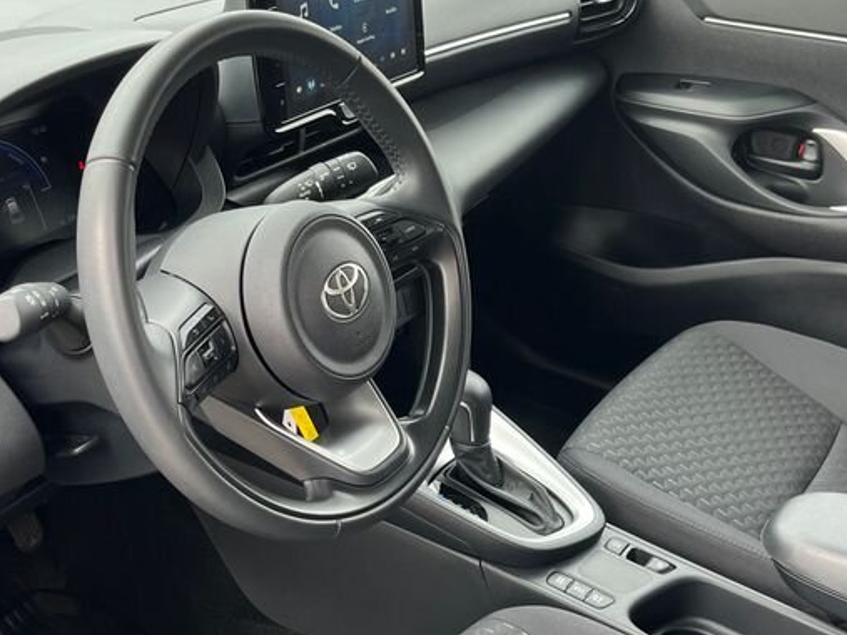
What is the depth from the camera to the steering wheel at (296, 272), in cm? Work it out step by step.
Edge pixels: (273, 12), (273, 539)
Actual span parallel to the image plane: about 37.3 cm
Span in pixels = 539 - 12 = 527 px
Focal length: about 1280 px
Depth = focal length * actual span / span in pixels = 1280 * 37.3 / 527 = 90.6 cm
